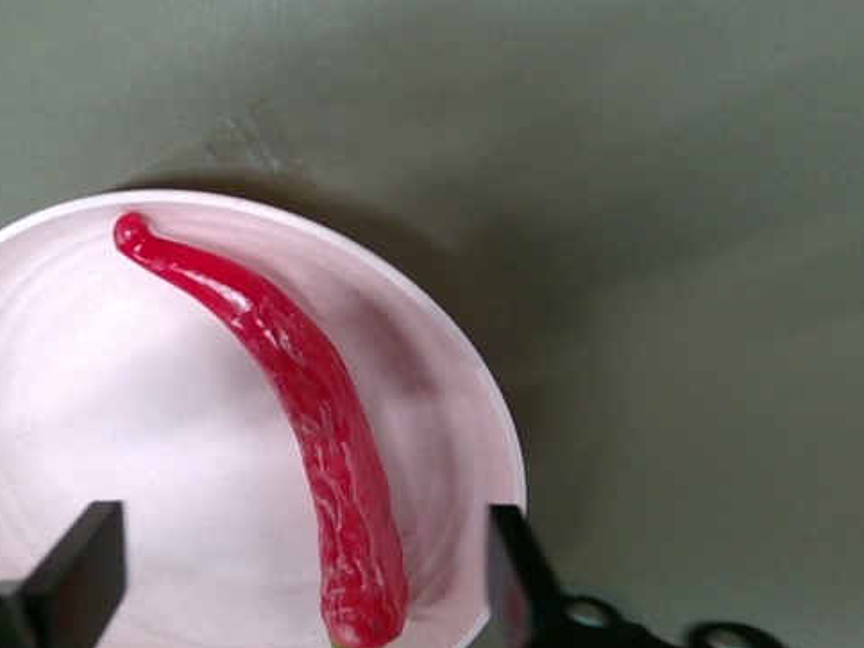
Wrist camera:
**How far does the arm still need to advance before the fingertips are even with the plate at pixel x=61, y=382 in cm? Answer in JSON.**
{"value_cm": 6.4}

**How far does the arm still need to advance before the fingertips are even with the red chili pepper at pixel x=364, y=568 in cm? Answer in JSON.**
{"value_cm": 4.3}

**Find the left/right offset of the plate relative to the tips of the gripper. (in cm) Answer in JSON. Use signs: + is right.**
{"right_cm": -8.5}

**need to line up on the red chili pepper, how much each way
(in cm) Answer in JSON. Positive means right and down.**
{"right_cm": 1.4, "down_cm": 3.4}

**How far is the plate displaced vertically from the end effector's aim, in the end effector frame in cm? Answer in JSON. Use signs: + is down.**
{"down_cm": -1.8}

